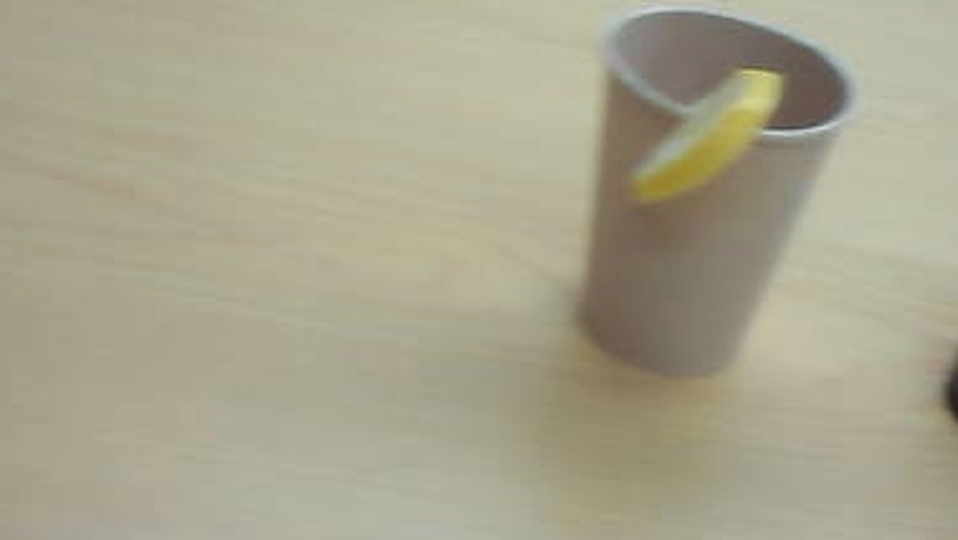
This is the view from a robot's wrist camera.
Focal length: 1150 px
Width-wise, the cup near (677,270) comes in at 0.058 m.
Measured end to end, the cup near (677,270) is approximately 0.109 m.
